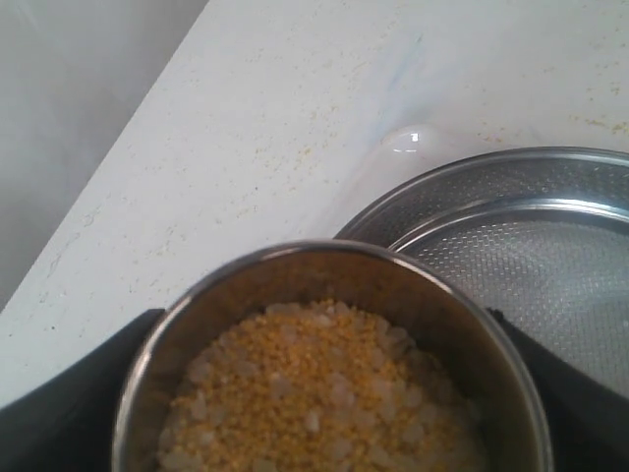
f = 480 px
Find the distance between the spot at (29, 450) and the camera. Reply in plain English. In this image, the depth of the spot at (29, 450) is roughly 0.062 meters.
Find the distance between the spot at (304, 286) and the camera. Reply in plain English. In this image, the depth of the spot at (304, 286) is roughly 0.108 meters.
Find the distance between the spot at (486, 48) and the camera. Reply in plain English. In this image, the depth of the spot at (486, 48) is roughly 0.333 meters.
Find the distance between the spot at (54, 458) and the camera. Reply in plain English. In this image, the depth of the spot at (54, 458) is roughly 0.067 meters.
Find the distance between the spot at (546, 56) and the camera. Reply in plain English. In this image, the depth of the spot at (546, 56) is roughly 0.308 meters.
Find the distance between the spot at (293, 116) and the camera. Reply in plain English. In this image, the depth of the spot at (293, 116) is roughly 0.381 meters.
